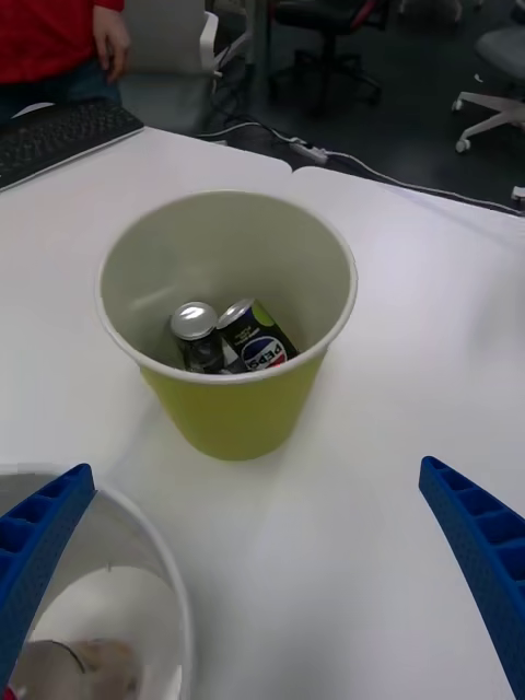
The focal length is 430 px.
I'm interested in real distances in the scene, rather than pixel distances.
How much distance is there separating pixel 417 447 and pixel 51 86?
1.089 meters

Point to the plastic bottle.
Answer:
[71,666]

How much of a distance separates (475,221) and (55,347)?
0.684 meters

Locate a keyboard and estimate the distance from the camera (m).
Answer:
(56, 137), 0.835 m

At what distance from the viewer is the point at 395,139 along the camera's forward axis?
2.359 meters

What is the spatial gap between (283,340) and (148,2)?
5.816 feet

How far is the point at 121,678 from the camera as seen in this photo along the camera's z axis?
0.337m

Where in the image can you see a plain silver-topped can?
(196, 330)

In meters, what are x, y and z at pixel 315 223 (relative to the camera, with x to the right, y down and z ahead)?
(0.049, -0.115, 0.382)

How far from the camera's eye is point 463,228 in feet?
2.318

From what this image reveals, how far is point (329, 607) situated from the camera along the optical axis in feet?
1.352

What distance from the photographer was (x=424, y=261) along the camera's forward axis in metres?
0.666

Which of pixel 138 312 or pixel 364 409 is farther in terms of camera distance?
pixel 364 409

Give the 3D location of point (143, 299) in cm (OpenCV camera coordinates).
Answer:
(-11.3, -5.2, 41.4)

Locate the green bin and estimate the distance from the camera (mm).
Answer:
(234, 421), 363 mm

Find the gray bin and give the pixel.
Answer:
(168, 580)

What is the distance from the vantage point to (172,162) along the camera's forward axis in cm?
81.7

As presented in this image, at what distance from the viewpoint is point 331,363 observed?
0.566m

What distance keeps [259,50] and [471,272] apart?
2.738 metres

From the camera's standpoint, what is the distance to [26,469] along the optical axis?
0.254 metres

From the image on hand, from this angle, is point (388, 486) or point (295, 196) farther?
point (295, 196)

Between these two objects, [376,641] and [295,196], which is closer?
[376,641]
